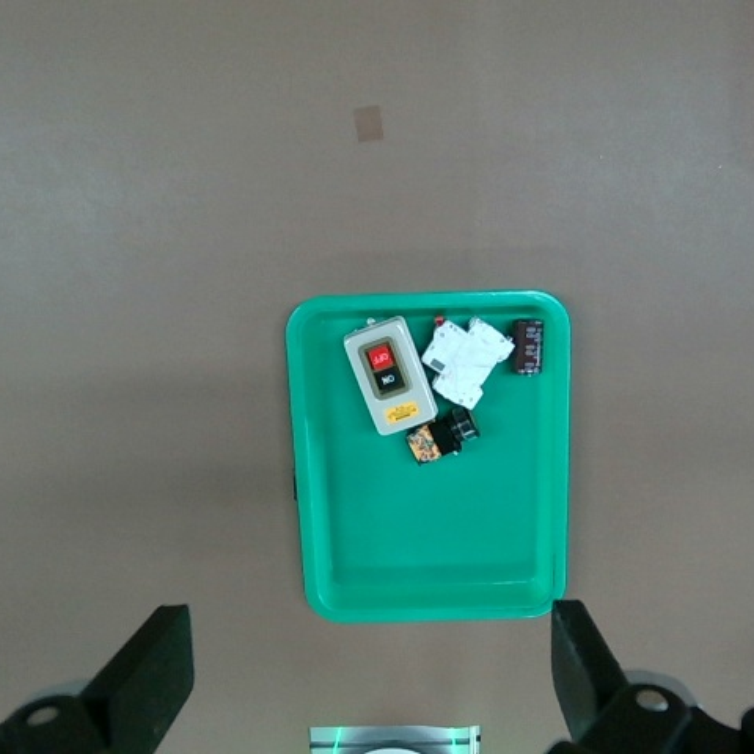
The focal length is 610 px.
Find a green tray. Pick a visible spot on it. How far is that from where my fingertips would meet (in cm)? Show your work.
Where the fingertips would meet: pixel (375, 614), depth ~ 16.4 cm
Green tray: pixel (456, 538), depth ~ 62.8 cm
Forward = object depth - fingertip depth = 62.8 - 16.4 = 46.4 cm
Right of the fingertips ~ 5.5 cm
Down from the fingertips ~ 9.7 cm
Distance = sqrt(forward**2 + right**2 + down**2) = sqrt(46.4**2 + 5.5**2 + 9.7**2) = 47.7 cm
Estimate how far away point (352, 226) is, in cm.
56.5
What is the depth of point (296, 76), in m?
0.538
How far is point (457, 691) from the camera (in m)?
0.668
